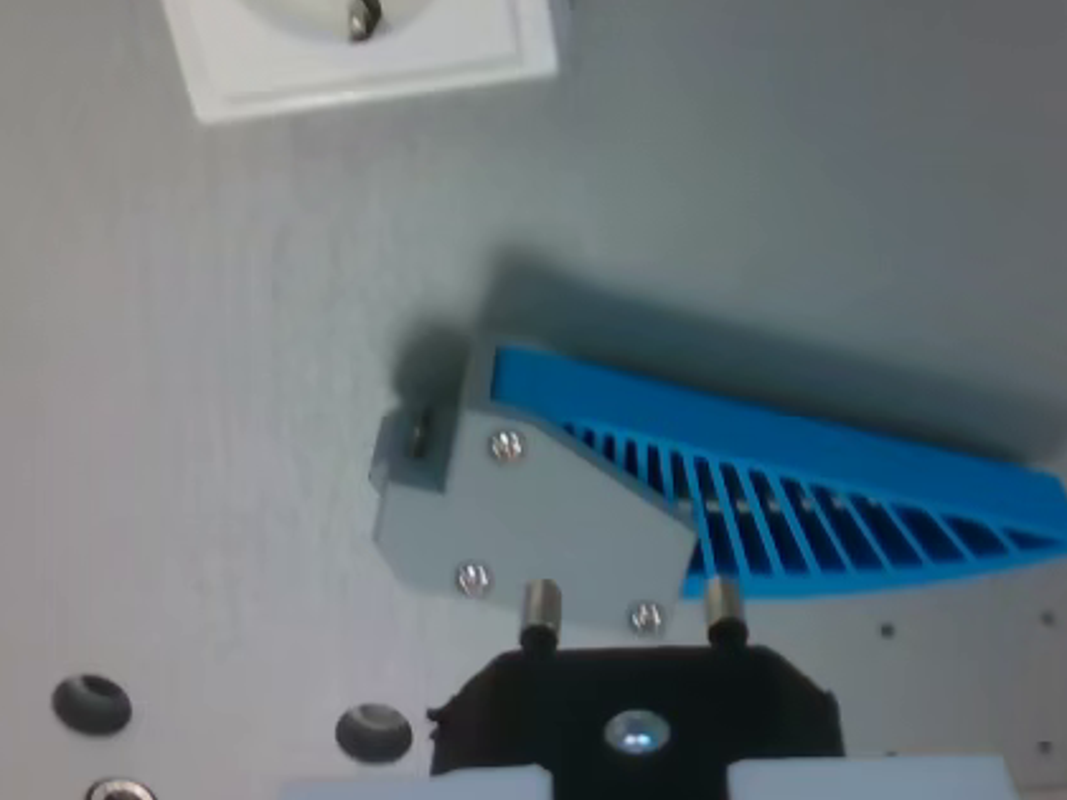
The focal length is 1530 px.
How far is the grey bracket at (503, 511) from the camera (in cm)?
31.0
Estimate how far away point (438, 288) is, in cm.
31.9
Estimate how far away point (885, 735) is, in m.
0.370
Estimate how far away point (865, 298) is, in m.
0.320
